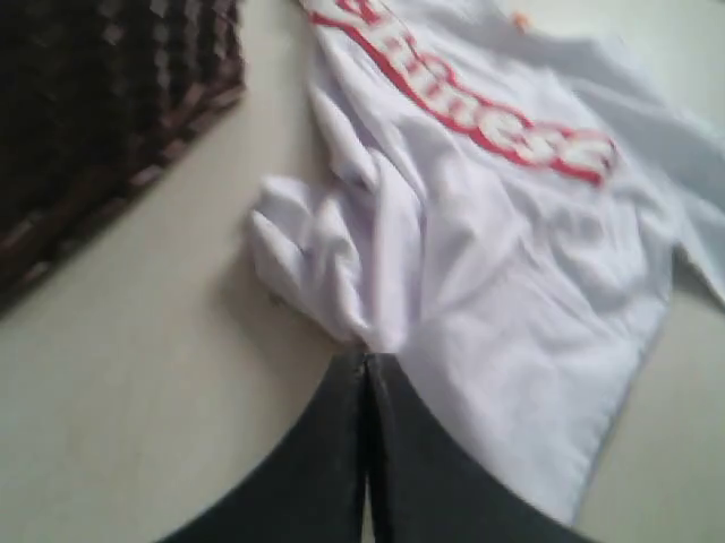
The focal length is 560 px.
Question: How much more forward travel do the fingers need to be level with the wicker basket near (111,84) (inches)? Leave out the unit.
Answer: 8.3

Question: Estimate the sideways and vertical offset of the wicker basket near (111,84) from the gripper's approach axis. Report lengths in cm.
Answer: left by 13.5 and up by 4.8

